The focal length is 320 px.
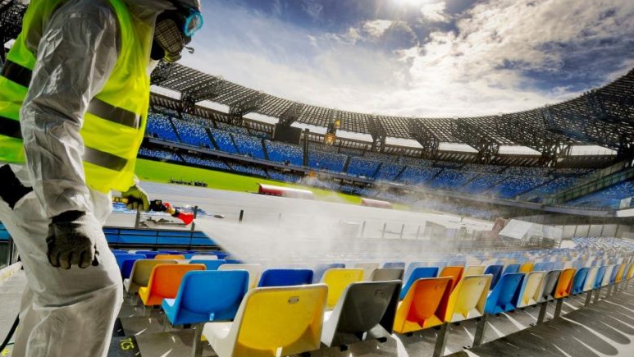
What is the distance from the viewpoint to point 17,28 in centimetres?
2283

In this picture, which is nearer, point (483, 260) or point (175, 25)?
point (175, 25)

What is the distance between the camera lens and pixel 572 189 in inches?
1258

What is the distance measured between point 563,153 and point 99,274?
43389mm

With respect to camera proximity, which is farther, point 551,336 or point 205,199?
point 205,199

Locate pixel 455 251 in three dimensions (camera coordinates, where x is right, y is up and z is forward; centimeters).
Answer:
(514, -268, 1261)

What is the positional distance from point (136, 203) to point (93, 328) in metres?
1.08

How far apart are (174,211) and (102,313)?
1.58 meters

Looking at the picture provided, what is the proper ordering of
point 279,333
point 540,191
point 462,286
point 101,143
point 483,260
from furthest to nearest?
point 540,191
point 483,260
point 462,286
point 279,333
point 101,143

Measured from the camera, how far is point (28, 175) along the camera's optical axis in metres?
1.30

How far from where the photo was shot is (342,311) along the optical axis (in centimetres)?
217

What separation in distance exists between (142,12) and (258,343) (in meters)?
1.87

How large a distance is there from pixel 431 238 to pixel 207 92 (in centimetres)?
2895

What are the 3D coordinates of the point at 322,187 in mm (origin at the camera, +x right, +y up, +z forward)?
(584, -1030, 42466)

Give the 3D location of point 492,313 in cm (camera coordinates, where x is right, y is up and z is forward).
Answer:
(185, -141, 364)

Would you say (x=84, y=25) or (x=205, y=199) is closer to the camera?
(x=84, y=25)

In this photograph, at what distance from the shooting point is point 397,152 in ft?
154

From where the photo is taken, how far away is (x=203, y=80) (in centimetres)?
3090

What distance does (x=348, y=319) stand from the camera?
2254mm

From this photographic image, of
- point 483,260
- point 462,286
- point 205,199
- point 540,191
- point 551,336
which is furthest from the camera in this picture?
point 540,191

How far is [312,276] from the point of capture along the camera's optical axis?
3.22m

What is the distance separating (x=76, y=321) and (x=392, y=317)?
1.99 meters

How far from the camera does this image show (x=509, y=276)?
3.65 m
